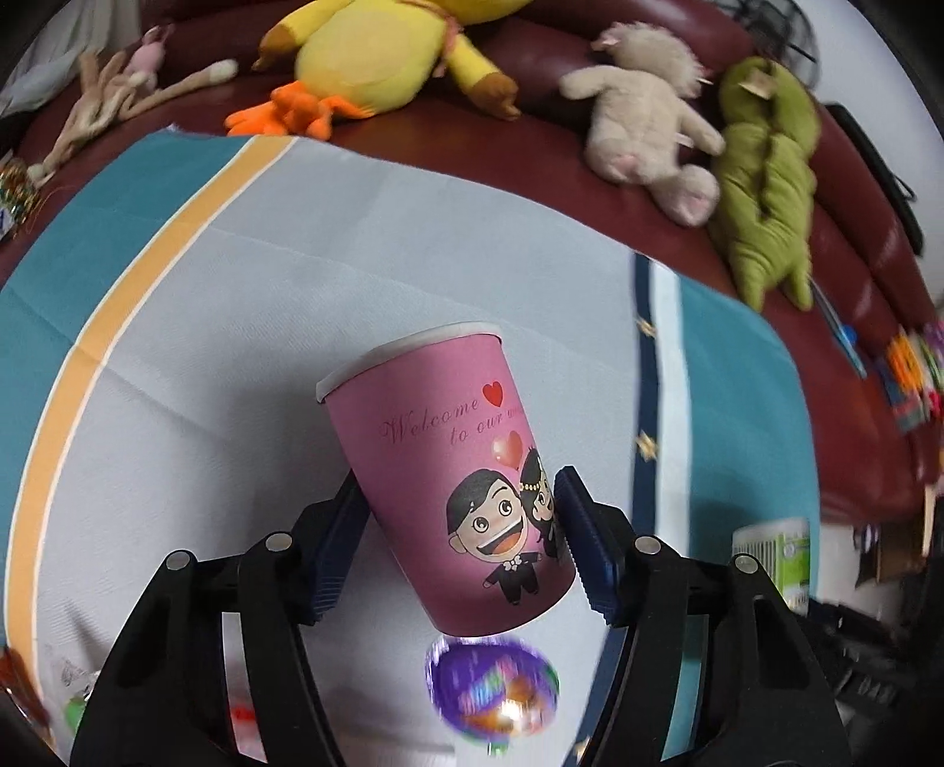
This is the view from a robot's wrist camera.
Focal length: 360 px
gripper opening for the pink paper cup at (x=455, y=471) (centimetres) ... 4.8
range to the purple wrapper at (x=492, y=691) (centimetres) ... 10.4
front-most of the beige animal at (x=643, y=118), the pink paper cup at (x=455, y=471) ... pink paper cup
